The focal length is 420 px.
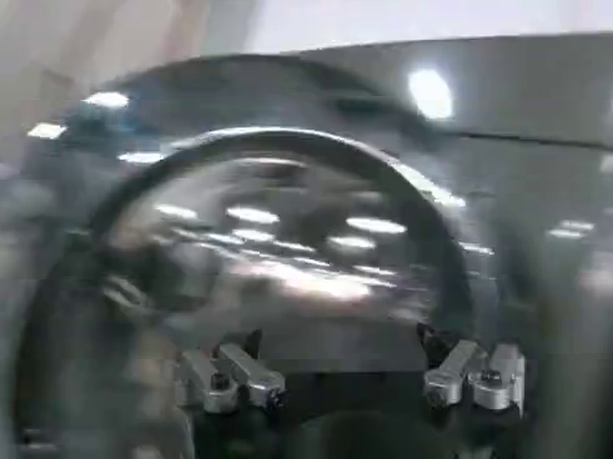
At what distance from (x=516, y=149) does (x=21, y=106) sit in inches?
63.41

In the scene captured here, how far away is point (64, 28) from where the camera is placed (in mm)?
1454

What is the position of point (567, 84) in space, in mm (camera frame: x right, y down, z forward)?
(313, -174, 480)

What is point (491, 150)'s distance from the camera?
0.52 meters

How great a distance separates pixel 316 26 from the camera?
1809 mm

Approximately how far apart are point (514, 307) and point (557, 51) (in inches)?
12.46

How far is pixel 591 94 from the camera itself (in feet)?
1.52

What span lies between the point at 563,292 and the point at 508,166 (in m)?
0.16

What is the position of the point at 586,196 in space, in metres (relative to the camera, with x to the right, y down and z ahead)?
(0.316, -0.037, 0.450)

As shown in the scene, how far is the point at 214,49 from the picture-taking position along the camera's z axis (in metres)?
2.26

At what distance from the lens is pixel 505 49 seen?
0.53m

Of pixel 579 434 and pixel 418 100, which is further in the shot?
pixel 418 100

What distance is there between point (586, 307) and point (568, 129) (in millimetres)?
207

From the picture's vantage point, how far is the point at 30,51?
1414 millimetres

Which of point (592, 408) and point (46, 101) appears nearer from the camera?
point (592, 408)

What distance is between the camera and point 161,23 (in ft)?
5.76

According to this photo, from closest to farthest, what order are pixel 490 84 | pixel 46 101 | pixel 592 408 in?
pixel 592 408 < pixel 490 84 < pixel 46 101

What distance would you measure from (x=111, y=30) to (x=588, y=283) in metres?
1.75

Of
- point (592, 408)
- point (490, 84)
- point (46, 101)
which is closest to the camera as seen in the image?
point (592, 408)

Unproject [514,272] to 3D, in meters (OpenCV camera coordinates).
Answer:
(0.238, 0.049, 0.458)

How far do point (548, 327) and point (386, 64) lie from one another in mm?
436

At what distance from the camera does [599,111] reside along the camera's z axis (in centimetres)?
45.6
